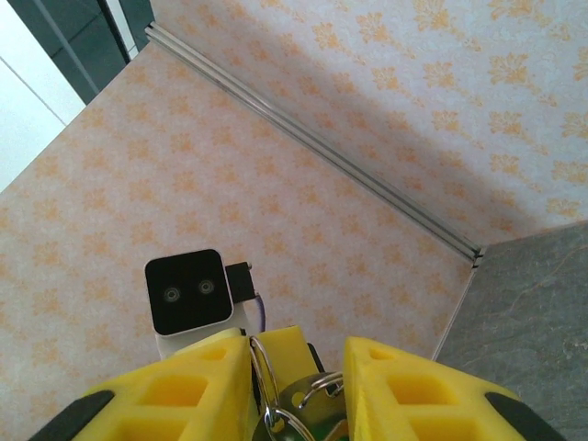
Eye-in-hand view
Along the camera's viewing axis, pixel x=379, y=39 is 53.7 centimetres out.
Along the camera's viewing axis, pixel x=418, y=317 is 83.3 centimetres out.
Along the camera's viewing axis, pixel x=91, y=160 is 77.8 centimetres out.
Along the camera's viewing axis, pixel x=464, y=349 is 66.2 centimetres out.
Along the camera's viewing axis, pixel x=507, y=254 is 72.1 centimetres out.
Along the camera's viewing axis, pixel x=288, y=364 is 11.9 centimetres out.
